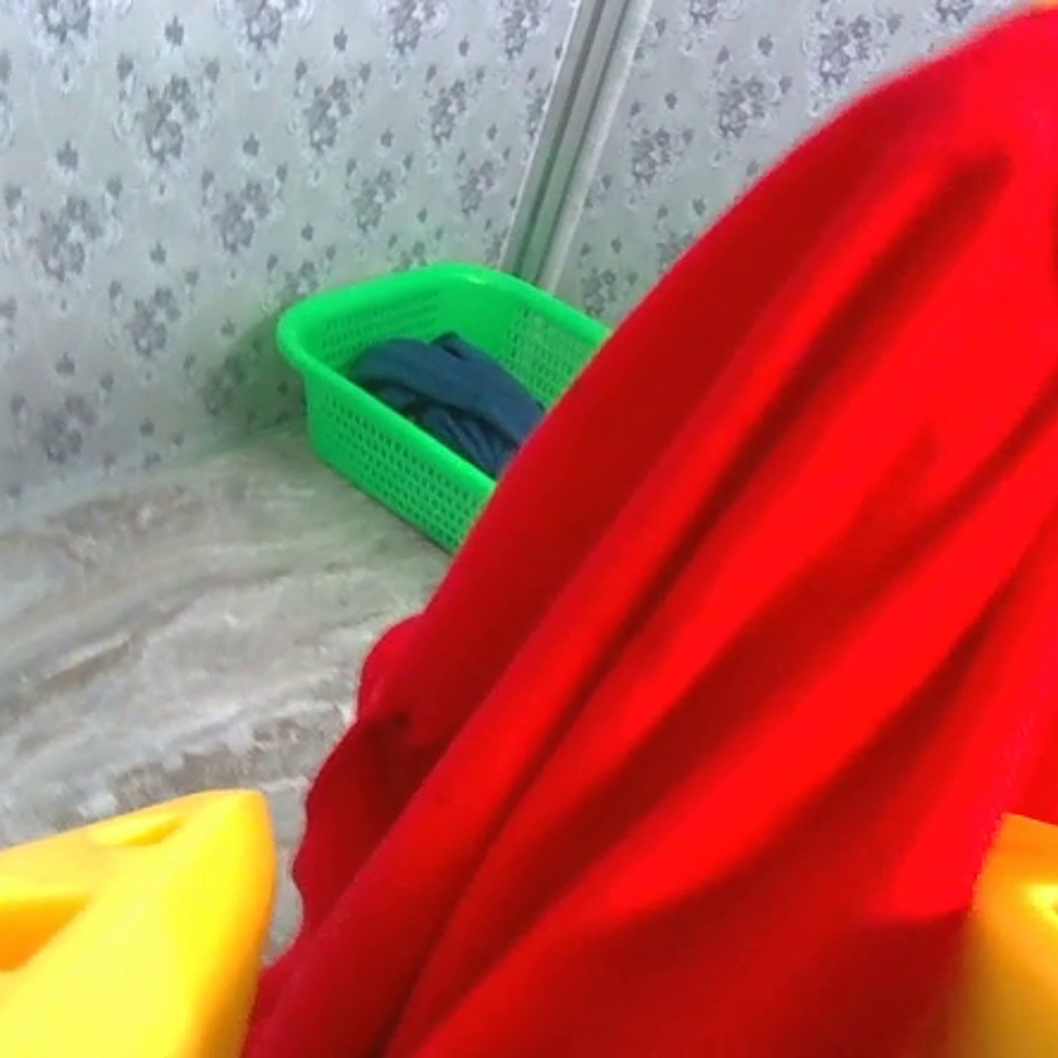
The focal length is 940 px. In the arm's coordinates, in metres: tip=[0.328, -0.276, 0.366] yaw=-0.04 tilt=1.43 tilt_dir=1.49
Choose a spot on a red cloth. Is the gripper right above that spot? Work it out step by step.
Red cloth: pixel (806, 604)
Spot straight below the gripper: (568, 844)
Error right in the image ≈ 0.007 m
Error up in the image ≈ -0.004 m
Image right, in the arm's axes = (cos(yaw), sin(yaw)) = (cos(-0.04), sin(-0.04)) = (0.999, -0.040)
Image up, in the arm's axes = (-sin(yaw), cos(yaw)) = (0.040, 0.999)
Move = error right * image right + error up * image up = 0.007 * (0.999, -0.040) + (-0.004) * (0.040, 0.999) = (0.007, -0.004) m
Goal = tip + move = (0.328, -0.276) + (0.007, -0.004) = (0.335, -0.280) m
Length of the move = sqrt(0.007^2 + (-0.004)^2) = 0.008 m
Lined up (within 0.02 m)? 0.008 < 0.02, so yes
